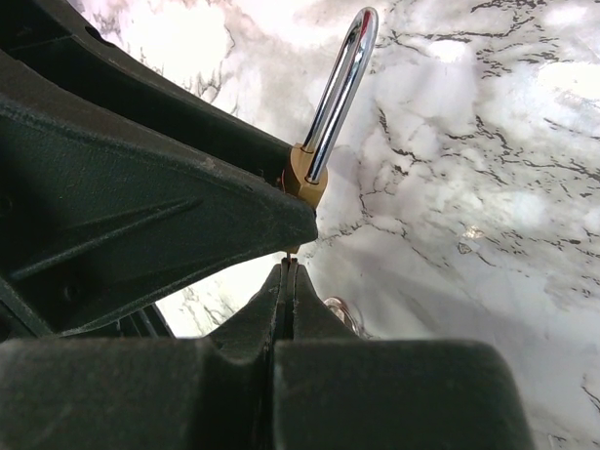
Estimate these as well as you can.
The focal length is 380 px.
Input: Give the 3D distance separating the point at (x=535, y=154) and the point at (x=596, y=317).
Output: Around 4.8 centimeters.
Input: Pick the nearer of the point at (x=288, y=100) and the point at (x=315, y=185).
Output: The point at (x=315, y=185).
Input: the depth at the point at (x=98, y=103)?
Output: Around 10.7 centimeters.
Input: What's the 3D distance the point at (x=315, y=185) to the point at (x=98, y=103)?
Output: Around 6.7 centimeters.
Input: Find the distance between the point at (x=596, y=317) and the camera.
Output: Around 10.2 centimeters.
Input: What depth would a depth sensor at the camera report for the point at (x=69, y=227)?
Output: Around 10.2 centimeters.
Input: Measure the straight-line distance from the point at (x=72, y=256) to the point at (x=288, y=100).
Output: Around 12.6 centimeters.
